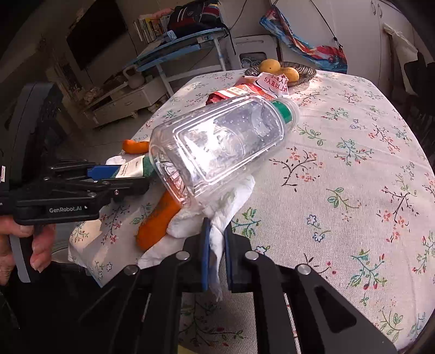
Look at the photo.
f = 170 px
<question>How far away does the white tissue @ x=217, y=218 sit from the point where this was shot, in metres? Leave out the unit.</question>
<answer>0.112</answer>
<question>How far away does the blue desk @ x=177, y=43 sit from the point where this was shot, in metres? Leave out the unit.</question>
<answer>0.766</answer>
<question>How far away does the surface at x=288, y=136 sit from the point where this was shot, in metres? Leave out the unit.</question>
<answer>0.174</answer>
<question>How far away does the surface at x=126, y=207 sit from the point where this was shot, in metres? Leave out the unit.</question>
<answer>0.171</answer>
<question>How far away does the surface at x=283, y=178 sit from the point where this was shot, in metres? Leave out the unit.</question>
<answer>0.143</answer>
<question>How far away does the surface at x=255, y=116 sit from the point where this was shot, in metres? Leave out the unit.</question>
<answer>0.123</answer>
